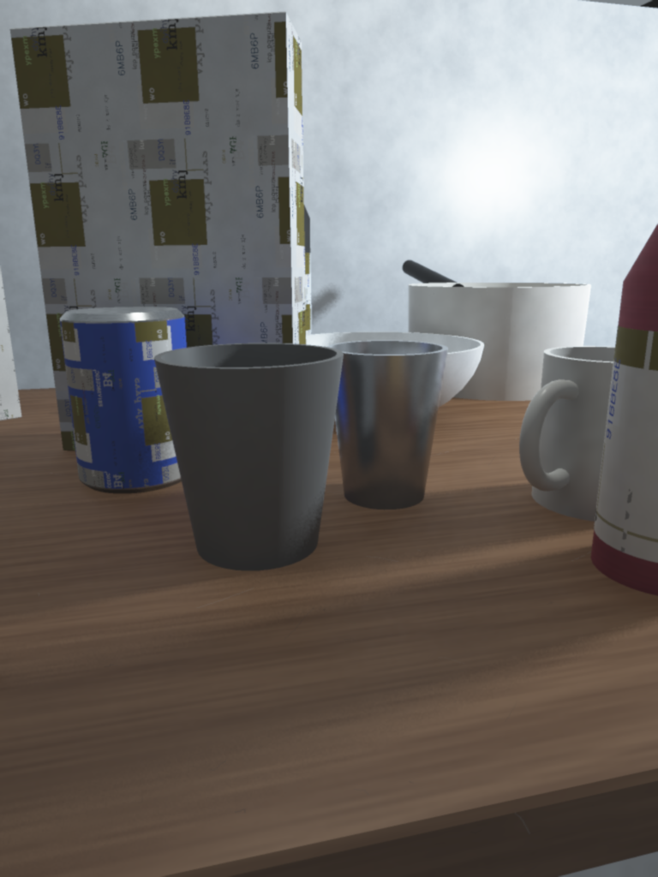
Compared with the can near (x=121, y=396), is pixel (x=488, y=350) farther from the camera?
Yes.
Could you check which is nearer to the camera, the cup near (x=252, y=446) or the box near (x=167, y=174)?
cup
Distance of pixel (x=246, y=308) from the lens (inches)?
16.8
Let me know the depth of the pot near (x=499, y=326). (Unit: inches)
24.5
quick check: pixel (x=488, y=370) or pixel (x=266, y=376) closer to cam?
pixel (x=266, y=376)
